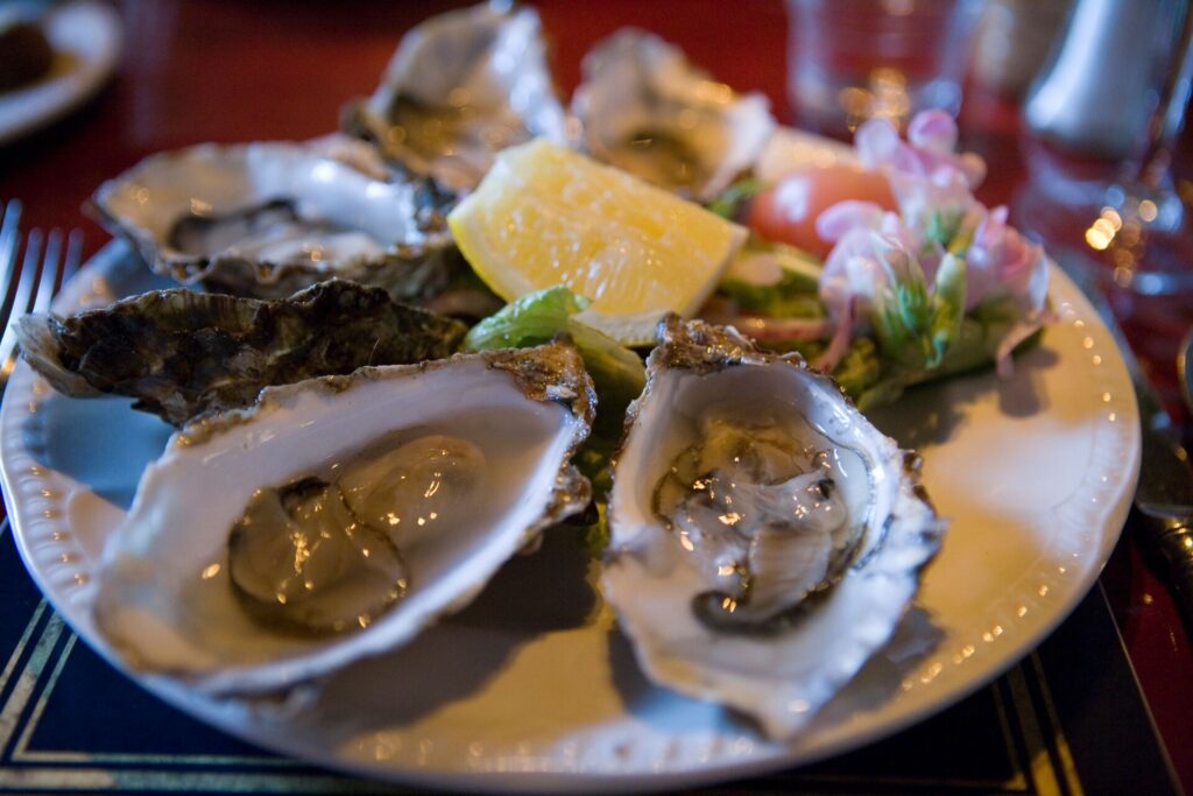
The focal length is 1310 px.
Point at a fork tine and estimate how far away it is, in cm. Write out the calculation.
Position in the image: (48, 274)
Endpoints: (37, 311), (59, 230)
Size in the image = √((59 - 37)² + (311 - 230)²) = 84 px
Actual size ≈ 2.2 cm
Depth = focal length × actual size / size in the image = 1310 × 2.2 / 84 = 34.3 cm
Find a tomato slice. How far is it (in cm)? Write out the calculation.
Position in the image: (811, 199)
Endpoints: (748, 225), (886, 177)
Size in the image = √((886 - 748)² + (225 - 177)²) = 146 px
Actual size ≈ 3.8 cm
Depth = focal length × actual size / size in the image = 1310 × 3.8 / 146 = 34.1 cm
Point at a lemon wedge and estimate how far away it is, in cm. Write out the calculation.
Position in the image: (593, 239)
Endpoints: (459, 203), (719, 275)
Size in the image = √((719 - 459)² + (275 - 203)²) = 270 px
Actual size ≈ 6.1 cm
Depth = focal length × actual size / size in the image = 1310 × 6.1 / 270 = 29.6 cm
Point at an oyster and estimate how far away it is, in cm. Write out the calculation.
Position in the image: (340, 514)
Endpoints: (100, 629), (591, 396)
Size in the image = √((591 - 100)² + (629 - 396)²) = 543 px
Actual size ≈ 9.9 cm
Depth = focal length × actual size / size in the image = 1310 × 9.9 / 543 = 23.9 cm
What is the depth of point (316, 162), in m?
0.35
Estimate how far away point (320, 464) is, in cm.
25.0
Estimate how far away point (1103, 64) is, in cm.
41.3
